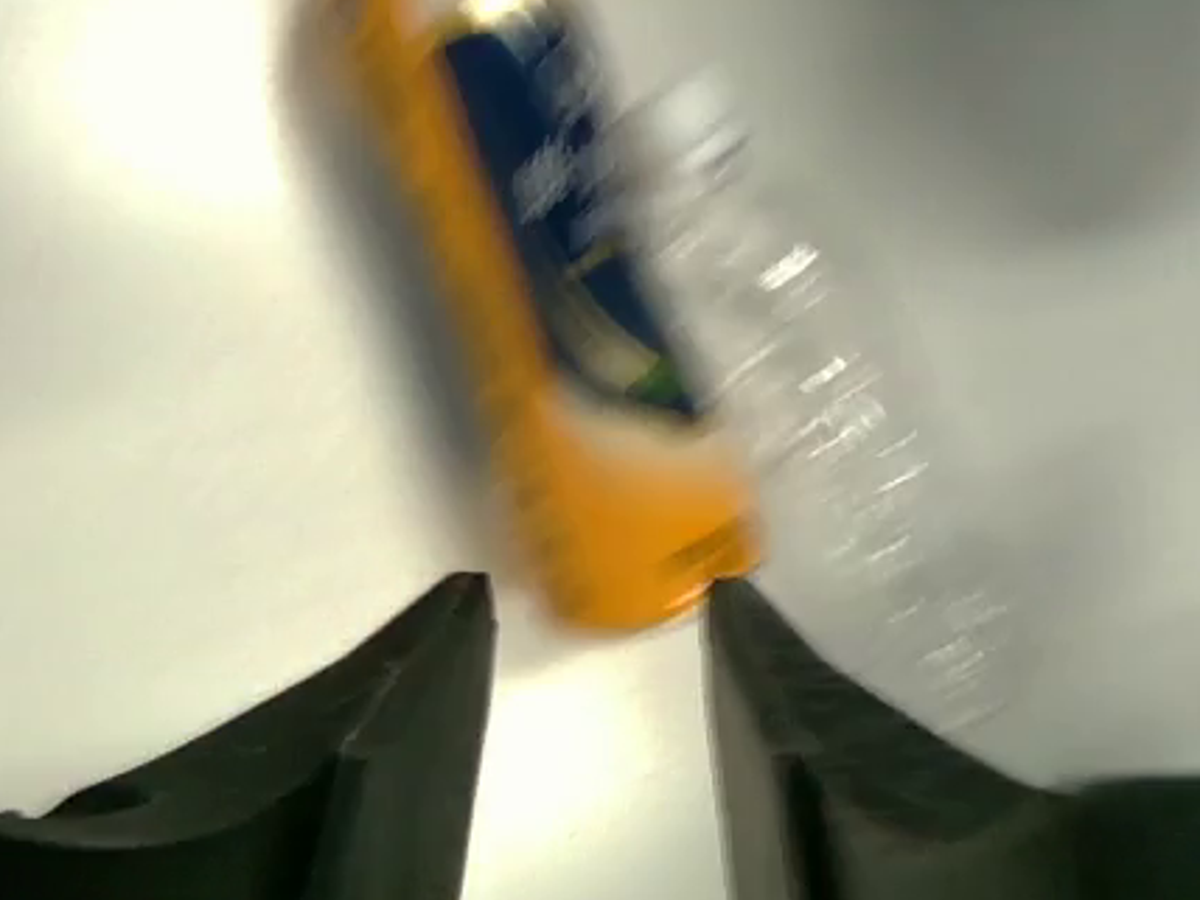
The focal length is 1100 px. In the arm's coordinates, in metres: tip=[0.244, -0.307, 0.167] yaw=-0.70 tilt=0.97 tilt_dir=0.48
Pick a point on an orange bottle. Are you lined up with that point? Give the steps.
Orange bottle: pixel (452, 26)
Where the gripper would land if lowered vertically: (321, 527)
Offset right in the picture ≈ 0.016 m
Offset up in the picture ≈ 0.114 m
Picture right, in the arm's axes = (cos(yaw), sin(yaw)) = (cos(-0.70), sin(-0.70)) = (0.765, -0.644)
Picture up, in the arm's axes = (-sin(yaw), cos(yaw)) = (0.644, 0.765)
Move = offset right · picture right + offset up · picture up = 0.016 · (0.765, -0.644) + 0.114 · (0.644, 0.765) = (0.086, 0.077) m
Target = tip + move = (0.244, -0.307) + (0.086, 0.077) = (0.330, -0.230) m
Length of the move = √(0.086² + 0.077²) = 0.115 m
Lined up (within 0.02 m)? 0.115 ≥ 0.02, so no
